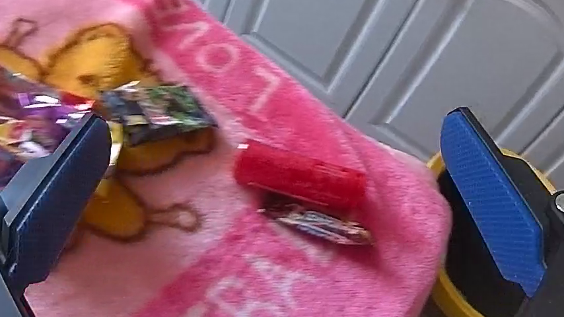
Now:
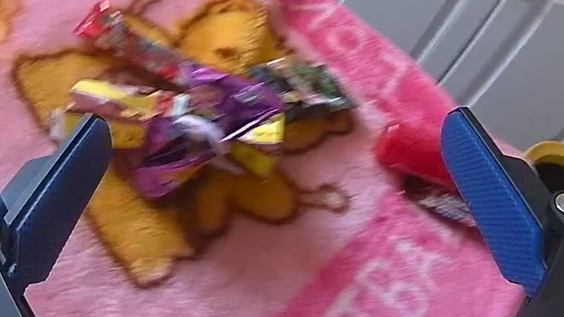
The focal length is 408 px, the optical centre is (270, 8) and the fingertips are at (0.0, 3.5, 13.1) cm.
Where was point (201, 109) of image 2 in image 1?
[38, 135]
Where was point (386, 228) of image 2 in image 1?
[242, 246]
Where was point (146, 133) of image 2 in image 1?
out of view
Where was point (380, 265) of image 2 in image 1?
[234, 283]
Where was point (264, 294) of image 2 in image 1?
[109, 307]
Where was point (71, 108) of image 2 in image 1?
out of view
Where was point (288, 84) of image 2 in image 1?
[139, 107]
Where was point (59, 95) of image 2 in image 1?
out of view
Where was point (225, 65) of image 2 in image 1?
[83, 90]
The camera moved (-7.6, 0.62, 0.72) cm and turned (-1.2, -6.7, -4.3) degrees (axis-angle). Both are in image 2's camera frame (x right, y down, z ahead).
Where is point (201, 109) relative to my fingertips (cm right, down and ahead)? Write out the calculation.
Same point in image 1: (38, 135)
Lens distortion: too large to triangulate
Depth ≈ 19.8 cm
Right of the camera ≈ -3.5 cm
Down from the camera ≈ 5.1 cm
From the fingertips = (right, down, depth) − fingertips = (-3.5, 5.1, 19.8) − (0.0, 3.5, 13.1) = (-3.5, 1.6, 6.7) cm
Between the fingers? no
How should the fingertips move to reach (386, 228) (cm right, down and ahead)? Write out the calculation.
Same point in image 1: (242, 246)
Lens distortion: too large to triangulate
Depth ≈ 22.3 cm
Right of the camera ≈ 7.3 cm
Down from the camera ≈ 14.0 cm
From the fingertips = (right, down, depth) − fingertips = (7.3, 14.0, 22.3) − (0.0, 3.5, 13.1) = (7.3, 10.5, 9.2) cm
Between the fingers? no
